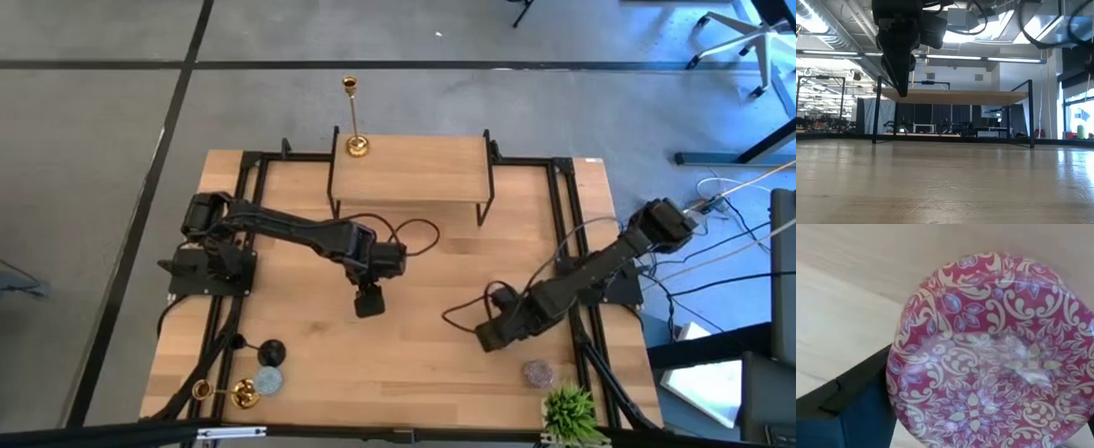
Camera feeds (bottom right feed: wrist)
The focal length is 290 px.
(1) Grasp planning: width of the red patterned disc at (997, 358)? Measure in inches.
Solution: around 2.4 inches
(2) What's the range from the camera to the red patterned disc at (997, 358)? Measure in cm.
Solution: around 7.6 centimetres
